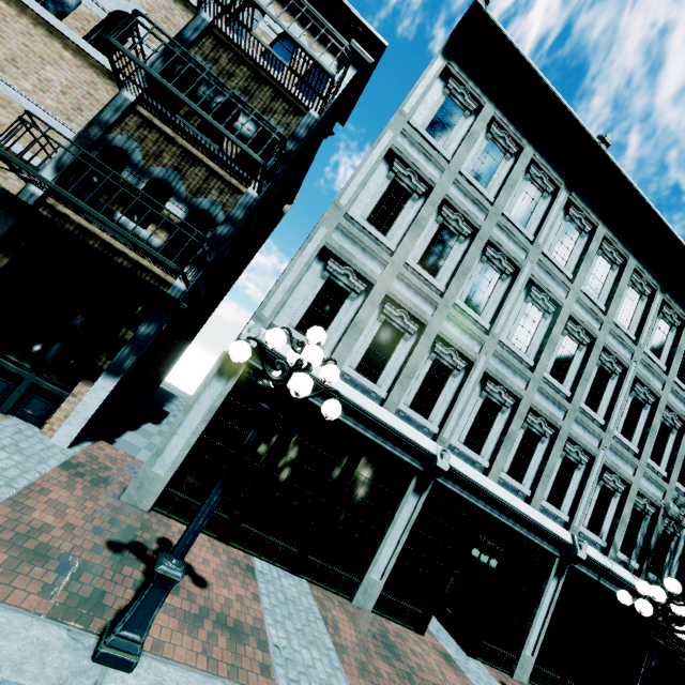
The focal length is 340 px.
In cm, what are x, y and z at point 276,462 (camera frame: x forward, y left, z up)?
(681, 131, -239)

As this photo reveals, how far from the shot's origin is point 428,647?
24.1 feet

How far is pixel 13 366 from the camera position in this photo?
6.35 metres

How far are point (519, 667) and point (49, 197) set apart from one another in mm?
14827

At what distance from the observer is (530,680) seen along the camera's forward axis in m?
8.73

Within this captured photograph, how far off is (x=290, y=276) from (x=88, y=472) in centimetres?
510

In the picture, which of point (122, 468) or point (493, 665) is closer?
point (122, 468)

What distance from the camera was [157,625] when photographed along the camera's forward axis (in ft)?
12.5

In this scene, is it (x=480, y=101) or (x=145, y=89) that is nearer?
(x=145, y=89)

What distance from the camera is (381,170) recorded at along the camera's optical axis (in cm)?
809

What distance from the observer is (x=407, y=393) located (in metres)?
8.00

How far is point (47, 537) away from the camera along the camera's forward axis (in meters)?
4.09

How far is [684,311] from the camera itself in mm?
11633

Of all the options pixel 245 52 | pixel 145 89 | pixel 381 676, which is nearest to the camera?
pixel 381 676

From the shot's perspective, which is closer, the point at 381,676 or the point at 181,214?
the point at 381,676

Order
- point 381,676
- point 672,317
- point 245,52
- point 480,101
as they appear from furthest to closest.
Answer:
1. point 672,317
2. point 480,101
3. point 245,52
4. point 381,676

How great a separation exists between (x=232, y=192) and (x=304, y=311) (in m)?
3.28

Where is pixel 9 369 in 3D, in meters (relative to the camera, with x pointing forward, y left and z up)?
(6.33, 6.16, -0.50)

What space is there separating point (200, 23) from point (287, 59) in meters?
2.02

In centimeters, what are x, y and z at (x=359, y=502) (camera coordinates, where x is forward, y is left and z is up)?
(742, -36, -347)

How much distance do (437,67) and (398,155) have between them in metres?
2.72

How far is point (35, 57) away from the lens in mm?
6625

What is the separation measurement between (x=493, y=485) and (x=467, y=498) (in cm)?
78
